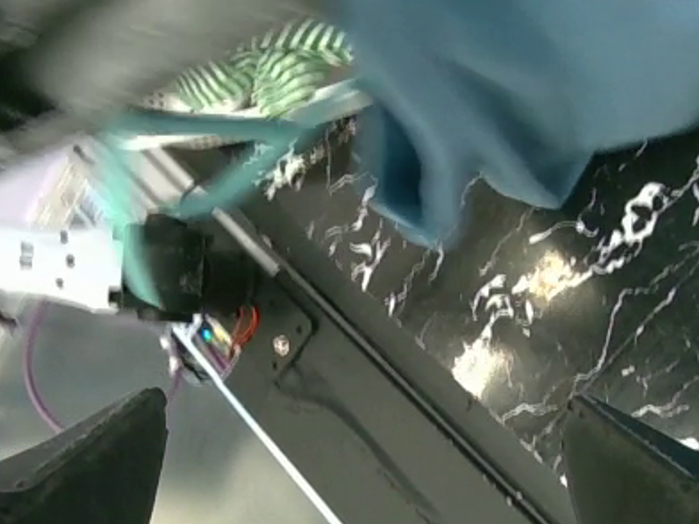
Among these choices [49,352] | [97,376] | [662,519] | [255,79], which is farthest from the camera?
[49,352]

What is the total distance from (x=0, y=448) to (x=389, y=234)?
57.1 centimetres

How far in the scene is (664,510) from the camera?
0.09m

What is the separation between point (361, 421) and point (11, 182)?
0.51m

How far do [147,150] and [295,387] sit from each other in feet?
1.05

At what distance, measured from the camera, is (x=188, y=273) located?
1.822ft

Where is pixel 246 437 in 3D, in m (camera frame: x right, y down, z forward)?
(-0.094, 0.162, 0.635)

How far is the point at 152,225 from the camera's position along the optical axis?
54.6cm

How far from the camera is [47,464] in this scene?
0.10 metres

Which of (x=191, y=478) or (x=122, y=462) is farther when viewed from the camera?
(x=191, y=478)

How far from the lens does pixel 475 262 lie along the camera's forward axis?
1.794 ft

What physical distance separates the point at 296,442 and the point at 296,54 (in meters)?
0.32

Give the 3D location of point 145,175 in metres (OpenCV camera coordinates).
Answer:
(-0.218, -0.091, 0.758)

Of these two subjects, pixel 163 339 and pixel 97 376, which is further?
pixel 97 376

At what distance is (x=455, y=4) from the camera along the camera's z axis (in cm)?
18.3

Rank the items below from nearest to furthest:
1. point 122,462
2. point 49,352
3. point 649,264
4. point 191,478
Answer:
point 122,462 → point 649,264 → point 191,478 → point 49,352

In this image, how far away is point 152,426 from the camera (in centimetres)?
13.9

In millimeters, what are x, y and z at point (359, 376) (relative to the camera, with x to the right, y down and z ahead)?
(8, 97, 583)

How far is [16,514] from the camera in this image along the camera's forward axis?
86 millimetres

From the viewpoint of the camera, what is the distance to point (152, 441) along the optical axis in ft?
0.46

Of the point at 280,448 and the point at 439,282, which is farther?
the point at 280,448

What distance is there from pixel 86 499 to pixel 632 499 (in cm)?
8.5

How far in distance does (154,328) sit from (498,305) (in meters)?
0.37
